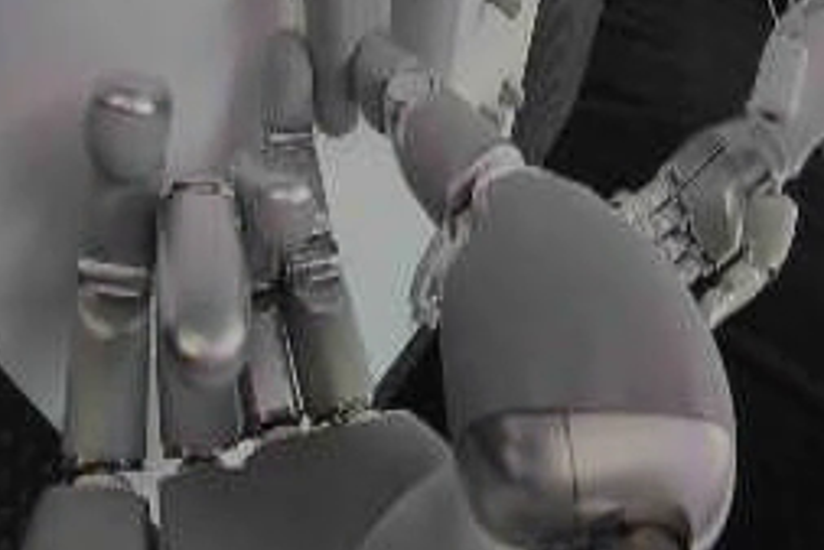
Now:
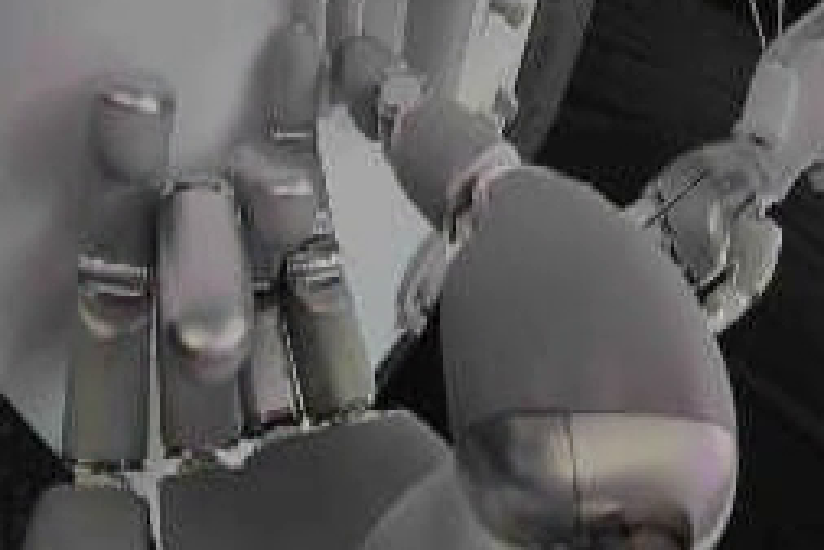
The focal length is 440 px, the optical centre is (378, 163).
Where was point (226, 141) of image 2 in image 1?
[225, 141]
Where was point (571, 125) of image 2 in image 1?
[588, 110]
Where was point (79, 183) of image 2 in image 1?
[90, 183]
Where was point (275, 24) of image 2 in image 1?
[268, 29]
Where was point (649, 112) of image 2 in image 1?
[667, 97]
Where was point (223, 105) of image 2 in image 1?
[221, 107]
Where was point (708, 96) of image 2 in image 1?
[727, 78]
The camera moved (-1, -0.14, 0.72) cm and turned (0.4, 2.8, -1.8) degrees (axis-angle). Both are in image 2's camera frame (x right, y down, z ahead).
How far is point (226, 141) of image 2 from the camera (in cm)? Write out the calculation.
Same point in image 1: (225, 141)
Lens distortion: small
With the camera's turn undone = (225, 141) rotated by (-0.4, -2.8, 1.8) degrees = (201, 138)
Shift in x = 201 - 226 = -25 px
Pixels from centre = 201 - 378 = -177 px
Depth = (focal length * move right - pixels from centre * move ahead) / shift = (440 * (-1) - (-177) * 0.72) / (-25) = (-440 - (-127.44)) / (-25) = -312.56 / (-25) = 12.5 cm
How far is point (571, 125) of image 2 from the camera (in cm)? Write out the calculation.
Same point in image 1: (588, 110)
Lens distortion: too large to triangulate
Depth: about 134.2 cm
